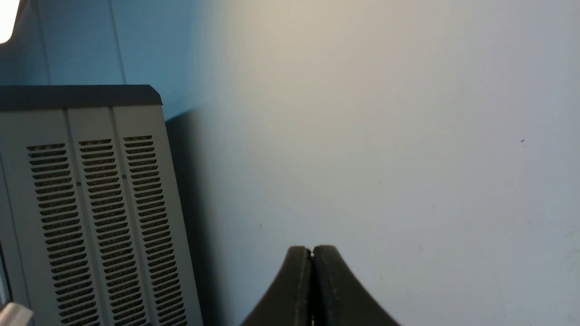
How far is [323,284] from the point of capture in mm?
93

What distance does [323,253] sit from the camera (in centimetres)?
10.9

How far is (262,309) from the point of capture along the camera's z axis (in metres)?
0.083

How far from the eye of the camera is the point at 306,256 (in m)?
0.107

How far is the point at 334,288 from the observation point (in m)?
0.089
